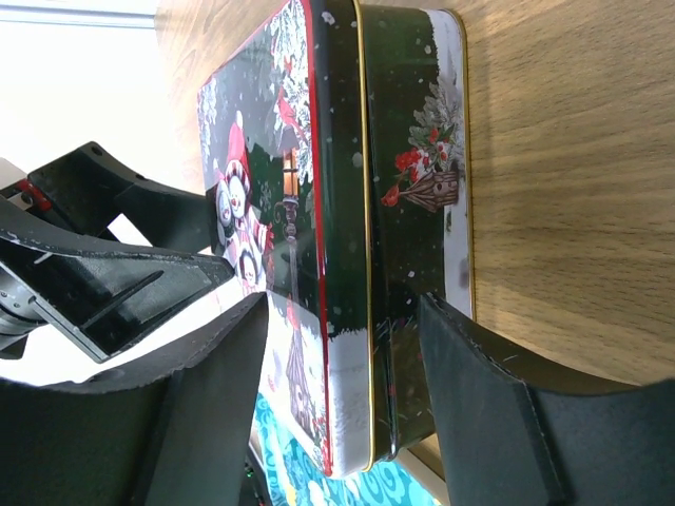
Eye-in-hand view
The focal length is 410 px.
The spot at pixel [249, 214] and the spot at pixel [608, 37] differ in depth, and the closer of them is the spot at pixel [608, 37].
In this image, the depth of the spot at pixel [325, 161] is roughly 12.4 centimetres.
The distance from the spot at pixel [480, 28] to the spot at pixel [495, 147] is 4.0 centimetres.
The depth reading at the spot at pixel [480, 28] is 13.9 centimetres.
